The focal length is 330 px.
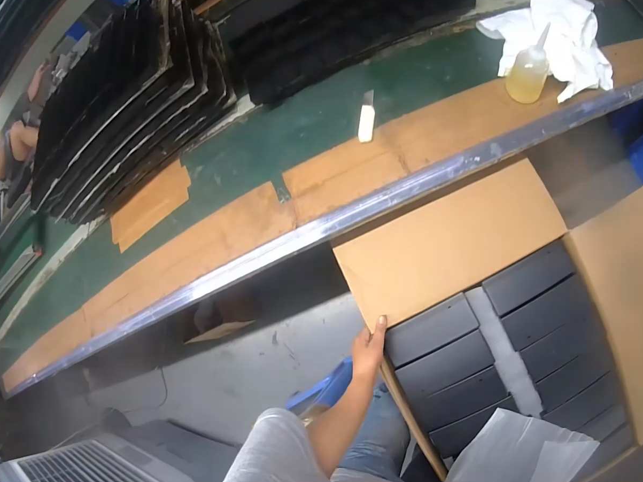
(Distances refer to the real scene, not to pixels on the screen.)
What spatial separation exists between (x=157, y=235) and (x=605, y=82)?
96.0cm

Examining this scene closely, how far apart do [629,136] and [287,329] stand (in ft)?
5.523

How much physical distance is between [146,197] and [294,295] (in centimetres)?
75.2

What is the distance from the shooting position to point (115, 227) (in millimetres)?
707

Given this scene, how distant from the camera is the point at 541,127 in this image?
0.434 m

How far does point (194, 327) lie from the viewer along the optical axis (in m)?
1.391

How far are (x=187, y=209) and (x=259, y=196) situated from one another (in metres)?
0.173

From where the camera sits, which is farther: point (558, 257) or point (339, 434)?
point (558, 257)

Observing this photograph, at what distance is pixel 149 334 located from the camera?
1.476 metres

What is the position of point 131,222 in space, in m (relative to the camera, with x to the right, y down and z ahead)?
(-0.457, -0.042, 0.686)

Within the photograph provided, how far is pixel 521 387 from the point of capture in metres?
0.476

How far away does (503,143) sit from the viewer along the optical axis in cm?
45.7

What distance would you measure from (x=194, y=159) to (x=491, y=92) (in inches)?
23.30

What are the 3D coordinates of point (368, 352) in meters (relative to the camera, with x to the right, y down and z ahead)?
(0.076, 0.187, 0.525)

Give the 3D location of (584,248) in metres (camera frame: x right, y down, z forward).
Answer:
(0.458, 0.014, 0.440)

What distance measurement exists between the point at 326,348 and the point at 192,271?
818 millimetres

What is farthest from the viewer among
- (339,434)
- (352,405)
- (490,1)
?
(490,1)

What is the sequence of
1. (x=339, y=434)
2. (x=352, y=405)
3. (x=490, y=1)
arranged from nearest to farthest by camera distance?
(x=339, y=434), (x=352, y=405), (x=490, y=1)

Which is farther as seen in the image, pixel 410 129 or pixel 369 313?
pixel 369 313

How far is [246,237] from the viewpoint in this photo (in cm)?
57.6

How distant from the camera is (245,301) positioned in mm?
1294

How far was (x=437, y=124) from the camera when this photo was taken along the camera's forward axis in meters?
0.494
